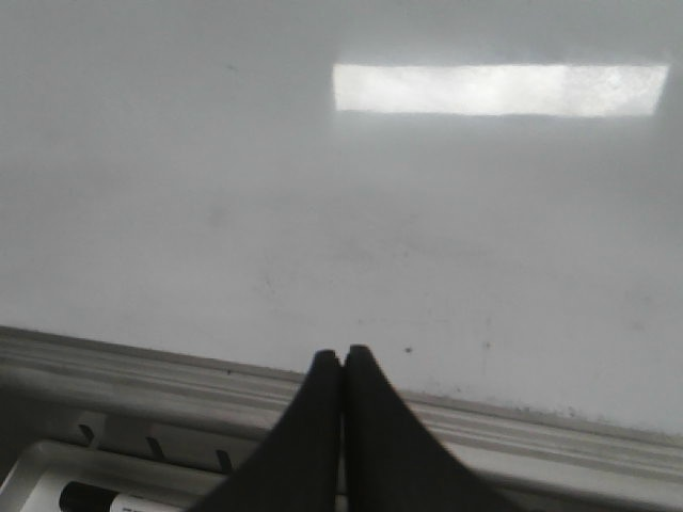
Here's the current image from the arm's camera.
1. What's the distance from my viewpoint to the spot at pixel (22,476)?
0.294 m
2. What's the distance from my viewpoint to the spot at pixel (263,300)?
0.174 m
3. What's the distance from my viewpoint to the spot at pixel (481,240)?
0.167 m
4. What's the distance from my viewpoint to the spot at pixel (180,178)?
0.182 m
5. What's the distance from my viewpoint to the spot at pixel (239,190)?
0.179 m
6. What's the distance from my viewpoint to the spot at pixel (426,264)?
0.168 m
